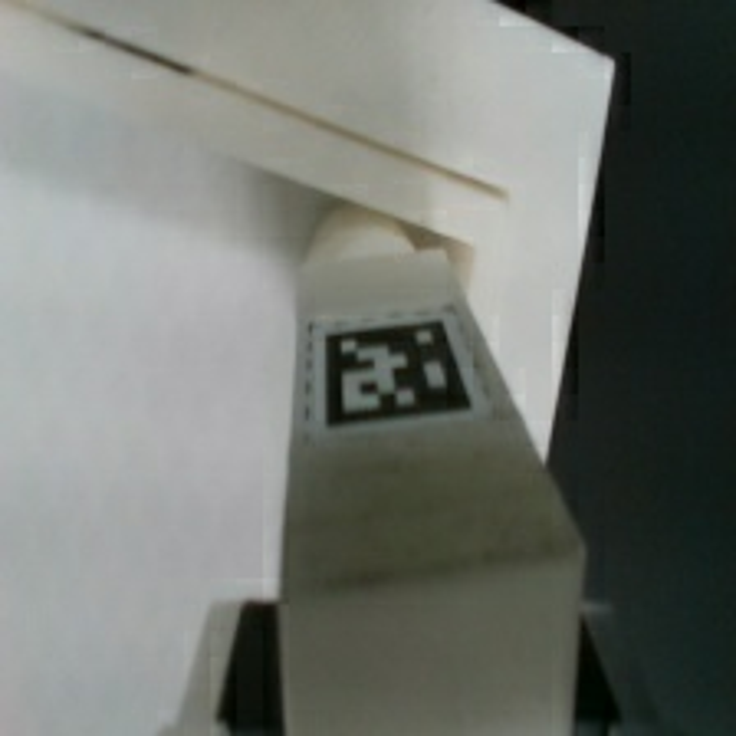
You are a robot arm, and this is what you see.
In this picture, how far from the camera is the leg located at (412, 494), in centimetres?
The leg located at (412, 494) sits about 5.9 centimetres away.
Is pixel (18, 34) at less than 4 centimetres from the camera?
No.
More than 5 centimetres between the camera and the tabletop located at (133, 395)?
Yes.
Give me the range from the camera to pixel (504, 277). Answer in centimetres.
Pixel (504, 277) sits about 11.9 centimetres away.
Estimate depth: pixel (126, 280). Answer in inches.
Looks like 5.1 inches.
